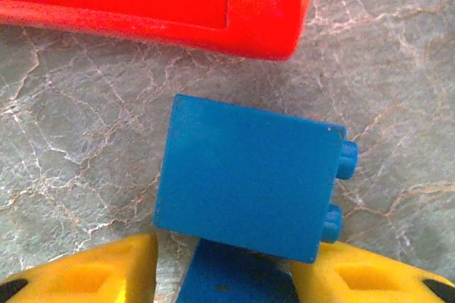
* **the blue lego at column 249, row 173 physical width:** 3.8 cm
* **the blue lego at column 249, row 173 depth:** 6.8 cm
